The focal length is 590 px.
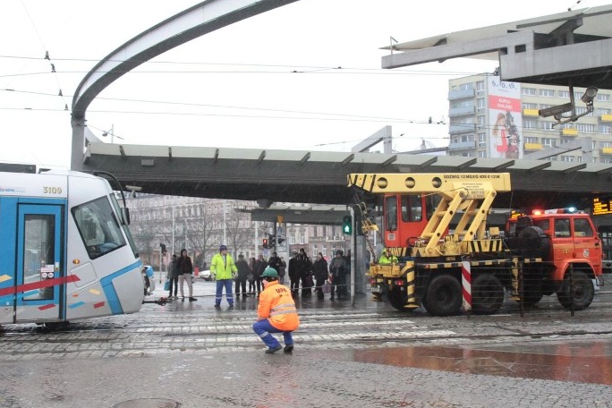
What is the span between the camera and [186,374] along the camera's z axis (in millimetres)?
7416

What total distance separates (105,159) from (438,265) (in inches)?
520

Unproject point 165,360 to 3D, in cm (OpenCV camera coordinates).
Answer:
(-204, 227, 844)

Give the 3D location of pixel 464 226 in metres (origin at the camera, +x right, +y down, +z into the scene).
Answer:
(4.25, 0.61, 15.79)

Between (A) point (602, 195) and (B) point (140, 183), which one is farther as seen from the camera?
(A) point (602, 195)

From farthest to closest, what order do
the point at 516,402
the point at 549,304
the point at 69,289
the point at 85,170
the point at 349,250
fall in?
1. the point at 349,250
2. the point at 85,170
3. the point at 549,304
4. the point at 69,289
5. the point at 516,402

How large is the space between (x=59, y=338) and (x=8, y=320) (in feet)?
3.30

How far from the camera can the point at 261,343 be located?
32.8ft

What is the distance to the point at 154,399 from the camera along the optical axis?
615 centimetres

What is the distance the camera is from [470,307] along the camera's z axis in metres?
14.5

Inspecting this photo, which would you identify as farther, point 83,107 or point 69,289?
point 83,107

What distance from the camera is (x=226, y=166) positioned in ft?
75.3

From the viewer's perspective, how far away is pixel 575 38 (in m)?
13.5

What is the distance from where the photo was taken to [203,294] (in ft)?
81.0

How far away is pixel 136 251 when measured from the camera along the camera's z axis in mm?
12483

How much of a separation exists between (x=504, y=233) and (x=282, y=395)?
12.5 meters

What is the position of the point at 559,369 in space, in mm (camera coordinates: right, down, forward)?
(3365, 2205, 7837)

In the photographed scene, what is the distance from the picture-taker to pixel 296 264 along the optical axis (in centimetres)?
2321

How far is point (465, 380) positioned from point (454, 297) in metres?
8.02

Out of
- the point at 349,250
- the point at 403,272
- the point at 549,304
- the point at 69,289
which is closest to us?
the point at 69,289

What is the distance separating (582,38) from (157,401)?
12.2 m

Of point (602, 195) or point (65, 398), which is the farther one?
point (602, 195)

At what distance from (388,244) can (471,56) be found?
5.25 metres
